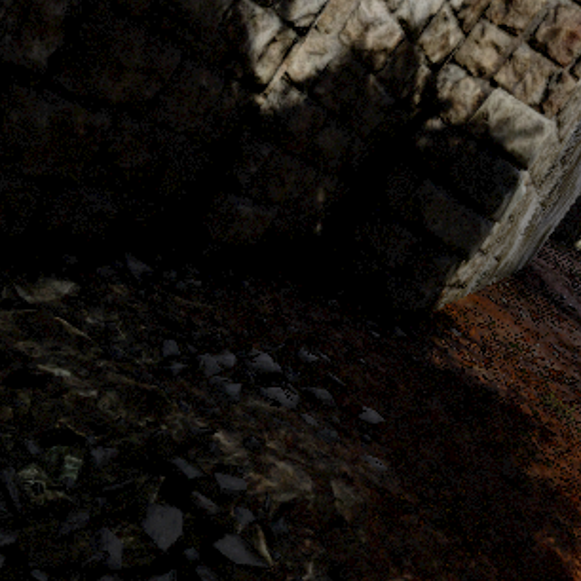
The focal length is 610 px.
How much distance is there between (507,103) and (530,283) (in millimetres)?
5089

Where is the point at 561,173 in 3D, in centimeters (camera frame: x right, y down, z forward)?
(305, -132, 644)

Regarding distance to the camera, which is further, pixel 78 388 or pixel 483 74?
pixel 483 74

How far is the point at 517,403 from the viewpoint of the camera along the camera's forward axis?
4.48 m

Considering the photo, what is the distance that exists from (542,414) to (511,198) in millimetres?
1754

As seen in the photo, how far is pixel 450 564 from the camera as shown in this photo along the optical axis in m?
2.43

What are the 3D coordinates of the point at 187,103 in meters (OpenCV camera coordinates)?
(-0.51, -0.98, 3.40)

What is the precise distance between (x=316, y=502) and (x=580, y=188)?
830 centimetres

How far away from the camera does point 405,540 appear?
2.44 meters

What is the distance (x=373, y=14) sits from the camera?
3.64 meters

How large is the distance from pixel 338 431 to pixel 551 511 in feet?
4.30

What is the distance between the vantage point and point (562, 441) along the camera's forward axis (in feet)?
13.6

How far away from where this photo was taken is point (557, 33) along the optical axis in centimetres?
438

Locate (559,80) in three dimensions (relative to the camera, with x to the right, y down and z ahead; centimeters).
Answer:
(204, -159, 436)

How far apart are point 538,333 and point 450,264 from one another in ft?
8.05

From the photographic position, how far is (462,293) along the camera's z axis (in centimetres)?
620

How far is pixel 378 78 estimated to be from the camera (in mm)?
4112

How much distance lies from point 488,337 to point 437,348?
1.26 metres

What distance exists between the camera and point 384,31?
381 cm
